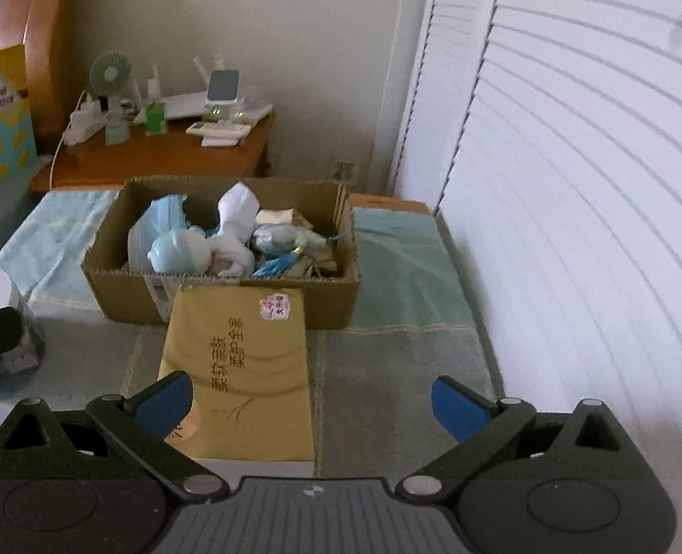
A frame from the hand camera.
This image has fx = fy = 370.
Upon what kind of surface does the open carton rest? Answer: A surface covered with striped fabric.
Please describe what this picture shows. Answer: A gripper with two blue-padded jaws faces an open cardboard box of assorted items and a yellow package with Chinese characters on a fabric-covered surface, with a small fan on a wooden table behind and white slatted panels to the right.
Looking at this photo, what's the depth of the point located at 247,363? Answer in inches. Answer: approximately 8.6 inches
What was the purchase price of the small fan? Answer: The photograph cannot reveal its price.
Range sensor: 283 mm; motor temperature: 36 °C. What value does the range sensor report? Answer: 283 mm.
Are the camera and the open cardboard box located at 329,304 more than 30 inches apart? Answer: nope
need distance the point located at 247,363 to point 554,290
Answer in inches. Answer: approximately 9.1 inches
